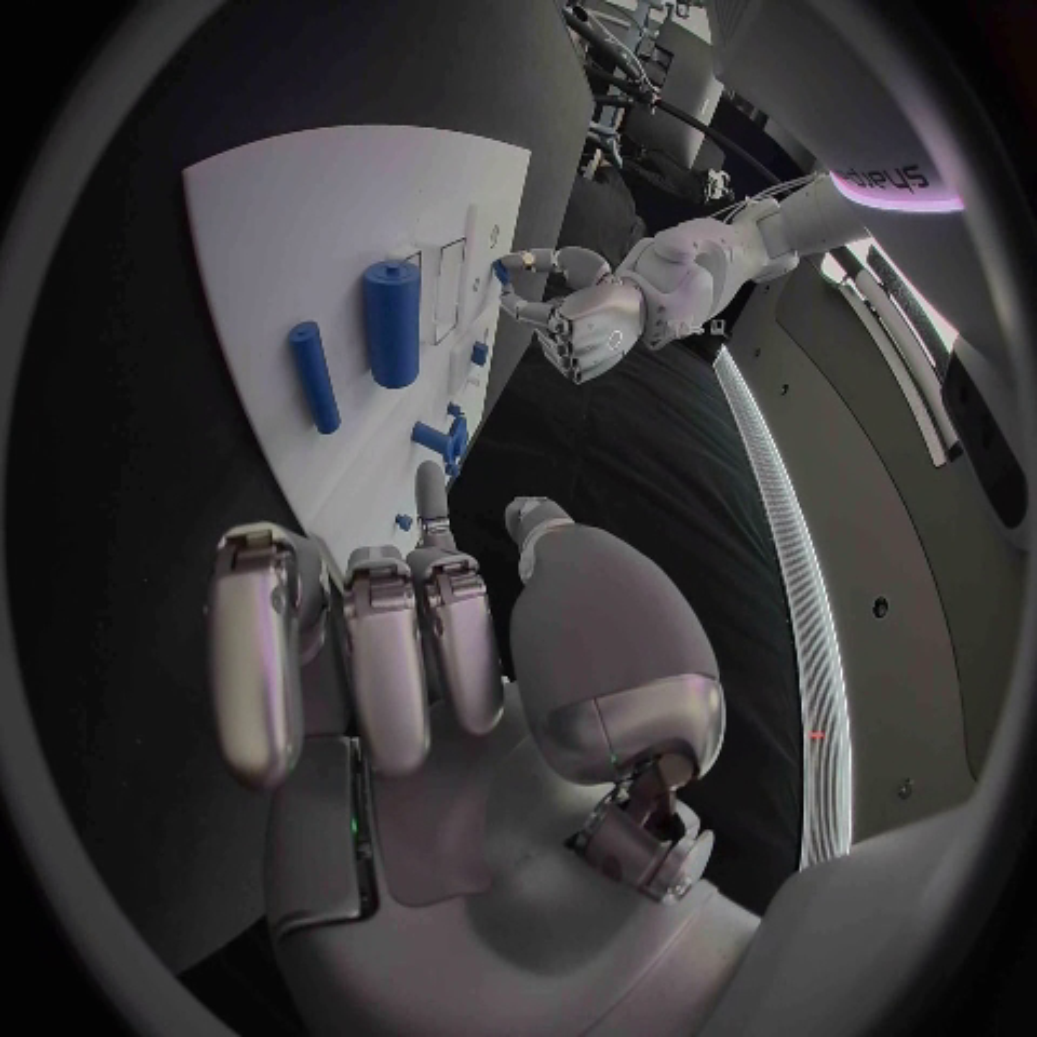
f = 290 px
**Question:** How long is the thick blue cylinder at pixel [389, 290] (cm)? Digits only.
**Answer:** 6.1

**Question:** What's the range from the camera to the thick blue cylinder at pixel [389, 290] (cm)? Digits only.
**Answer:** 12.8

